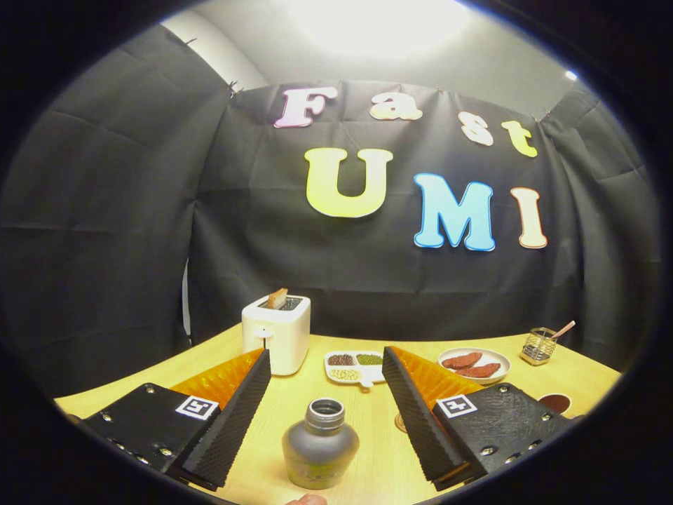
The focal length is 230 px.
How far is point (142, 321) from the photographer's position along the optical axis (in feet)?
1.725

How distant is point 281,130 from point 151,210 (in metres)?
0.625

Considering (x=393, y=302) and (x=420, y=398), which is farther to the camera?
(x=393, y=302)

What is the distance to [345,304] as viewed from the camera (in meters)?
0.727

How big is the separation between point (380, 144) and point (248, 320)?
81.4cm

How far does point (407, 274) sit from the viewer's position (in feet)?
2.403

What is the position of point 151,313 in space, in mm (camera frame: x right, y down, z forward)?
(-628, 230, 569)

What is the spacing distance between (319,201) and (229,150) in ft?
1.629

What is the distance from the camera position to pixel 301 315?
0.429 metres

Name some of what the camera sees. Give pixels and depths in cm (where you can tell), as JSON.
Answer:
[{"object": "spoon", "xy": [564, 330]}, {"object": "wooden table", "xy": [363, 456]}, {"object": "small grey bottle", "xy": [321, 445]}, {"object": "white toaster", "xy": [277, 333], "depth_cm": 37.6}]

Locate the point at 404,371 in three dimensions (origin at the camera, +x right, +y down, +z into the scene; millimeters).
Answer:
(39, 75, 108)

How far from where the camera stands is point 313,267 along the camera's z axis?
742 millimetres

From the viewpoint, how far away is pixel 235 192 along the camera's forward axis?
0.784 metres

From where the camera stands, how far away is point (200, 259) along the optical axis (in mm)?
760

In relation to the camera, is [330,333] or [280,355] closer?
[280,355]

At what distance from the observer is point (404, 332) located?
71.1cm

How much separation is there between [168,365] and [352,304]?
57.2 cm

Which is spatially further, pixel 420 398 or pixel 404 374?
pixel 404 374
